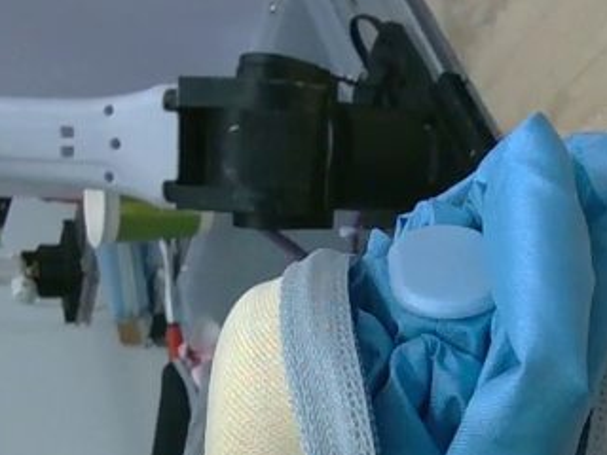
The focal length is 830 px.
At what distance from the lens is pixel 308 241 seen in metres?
0.65

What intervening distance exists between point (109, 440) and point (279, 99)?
100.04 inches

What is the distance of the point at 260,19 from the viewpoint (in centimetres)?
77.0

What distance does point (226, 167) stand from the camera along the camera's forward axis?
17.06 inches

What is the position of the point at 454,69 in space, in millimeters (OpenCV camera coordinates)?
(92, -96, 502)

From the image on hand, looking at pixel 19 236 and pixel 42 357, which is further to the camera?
pixel 42 357

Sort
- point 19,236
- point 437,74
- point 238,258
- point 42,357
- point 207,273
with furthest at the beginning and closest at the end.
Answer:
point 42,357 > point 19,236 > point 207,273 > point 238,258 > point 437,74

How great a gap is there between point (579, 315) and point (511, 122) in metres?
0.38

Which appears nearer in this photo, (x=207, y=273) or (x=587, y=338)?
(x=587, y=338)

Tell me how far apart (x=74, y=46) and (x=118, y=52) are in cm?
3.5

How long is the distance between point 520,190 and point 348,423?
0.03m

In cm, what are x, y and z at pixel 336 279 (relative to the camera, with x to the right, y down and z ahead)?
(0.4, 0.6, 9.9)

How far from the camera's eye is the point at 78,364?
292.7cm

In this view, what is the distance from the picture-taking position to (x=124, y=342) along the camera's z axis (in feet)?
9.93

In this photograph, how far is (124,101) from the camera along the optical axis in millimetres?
459

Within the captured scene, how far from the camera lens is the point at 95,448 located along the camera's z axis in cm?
274.8

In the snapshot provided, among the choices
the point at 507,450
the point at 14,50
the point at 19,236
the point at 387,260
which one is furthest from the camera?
the point at 19,236

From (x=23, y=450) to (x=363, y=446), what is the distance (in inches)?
111.18

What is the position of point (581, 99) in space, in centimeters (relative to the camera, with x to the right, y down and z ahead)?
(13.6, -6.3, 39.3)

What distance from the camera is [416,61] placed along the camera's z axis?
1.716 ft

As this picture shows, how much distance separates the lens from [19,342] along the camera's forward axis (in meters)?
2.92

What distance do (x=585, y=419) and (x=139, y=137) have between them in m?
0.40

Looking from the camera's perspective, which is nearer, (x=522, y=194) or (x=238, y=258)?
(x=522, y=194)
